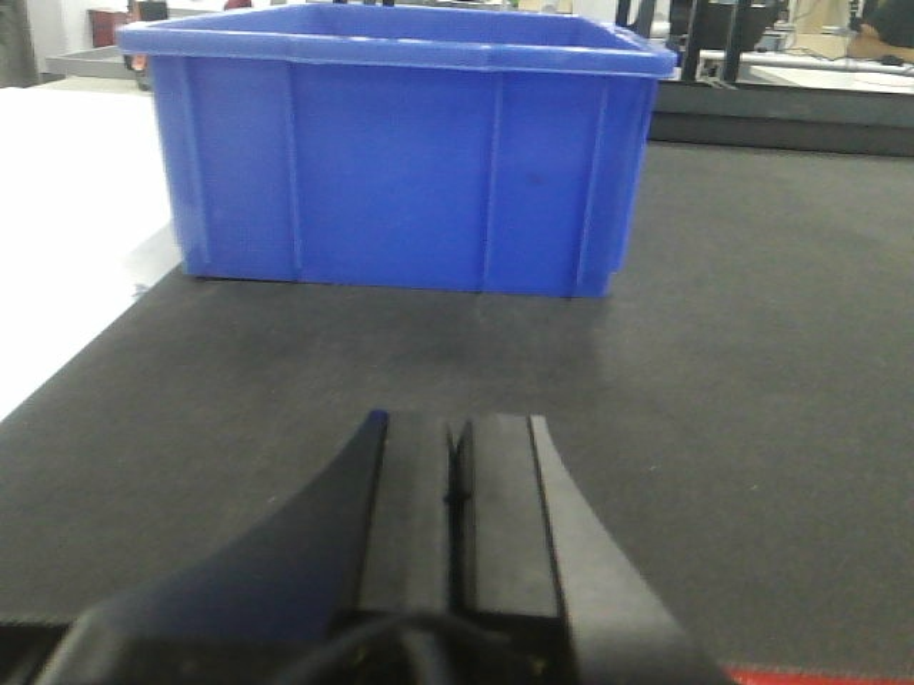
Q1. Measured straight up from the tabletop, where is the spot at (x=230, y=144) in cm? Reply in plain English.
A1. Its height is 10.3 cm.

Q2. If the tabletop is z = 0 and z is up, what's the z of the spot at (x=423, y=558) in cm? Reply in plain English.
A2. Its height is 15.0 cm.

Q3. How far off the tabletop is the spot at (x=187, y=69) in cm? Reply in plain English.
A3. Its height is 15.0 cm.

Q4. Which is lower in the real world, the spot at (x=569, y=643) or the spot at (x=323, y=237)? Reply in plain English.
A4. It's the spot at (x=323, y=237).

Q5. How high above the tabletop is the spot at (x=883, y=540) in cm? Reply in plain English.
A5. It's 0.0 cm up.

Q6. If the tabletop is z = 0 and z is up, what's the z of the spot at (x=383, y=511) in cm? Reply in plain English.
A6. Its height is 14.9 cm.

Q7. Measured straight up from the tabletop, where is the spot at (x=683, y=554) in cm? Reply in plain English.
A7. Its height is 0.0 cm.

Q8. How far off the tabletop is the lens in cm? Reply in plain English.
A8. It's 21.0 cm up.

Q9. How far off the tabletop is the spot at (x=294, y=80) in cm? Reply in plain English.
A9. Its height is 14.7 cm.

